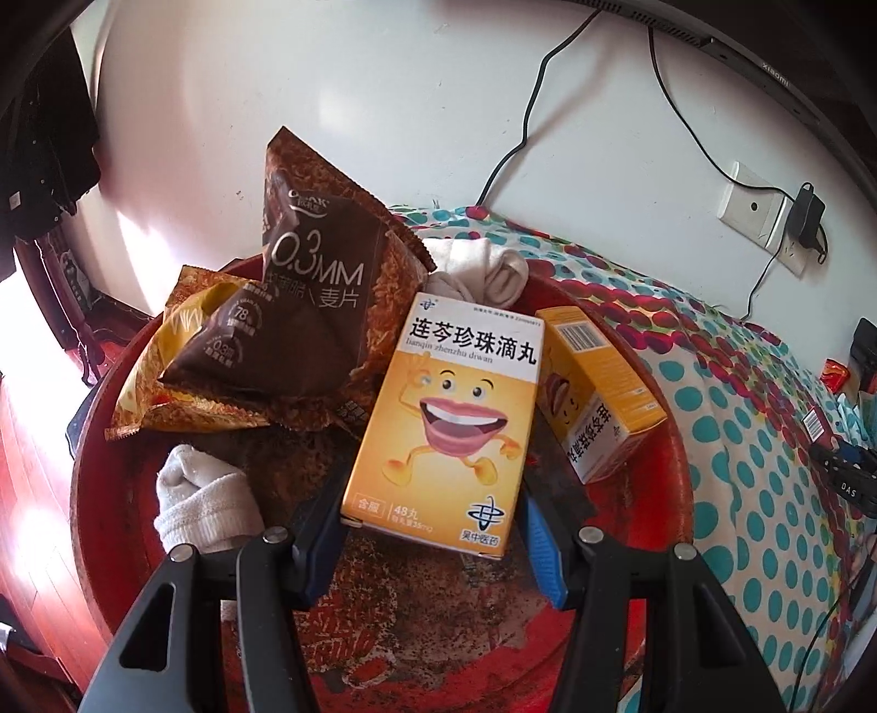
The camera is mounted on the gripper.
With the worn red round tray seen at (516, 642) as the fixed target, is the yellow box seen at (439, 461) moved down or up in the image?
down
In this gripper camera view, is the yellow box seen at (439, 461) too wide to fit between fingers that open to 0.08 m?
No.
